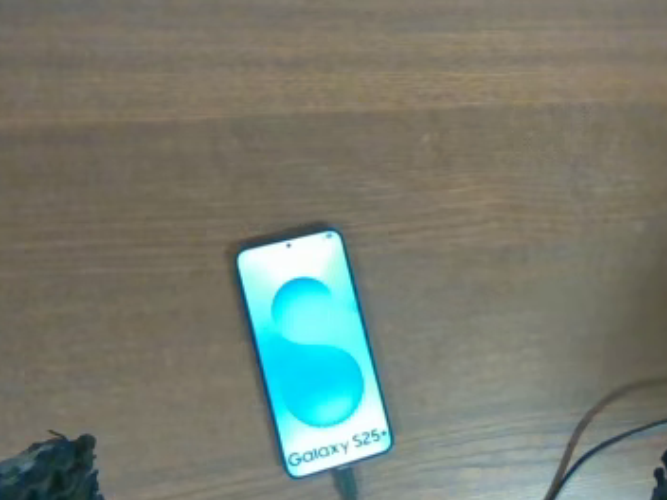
Is the camera closer to point 16,470 than to point 294,285?
[1] Yes
[2] No
1
Please report the distance between the lens and point 232,283.
[1] 658 millimeters
[2] 428 millimeters
2
i need the depth for point 158,107
[1] 614 millimeters
[2] 437 millimeters
[3] 311 millimeters
[4] 221 millimeters
2
